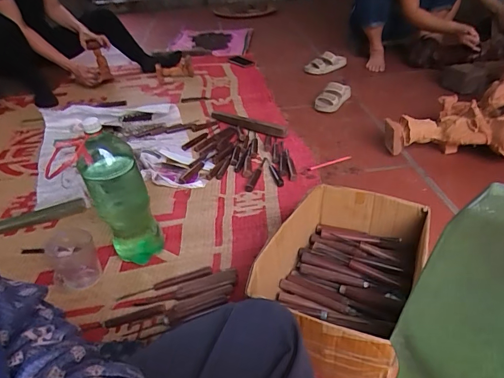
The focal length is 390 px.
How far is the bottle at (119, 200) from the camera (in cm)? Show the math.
Endpoints: (87, 118), (146, 263)
Physical span ≈ 31.1 cm
Span in pixels = √((146 - 87)² + (263 - 118)²) = 157 px
Depth = focal length · physical span / span in pixels = 390 · 31.1 / 157 = 77.3 cm
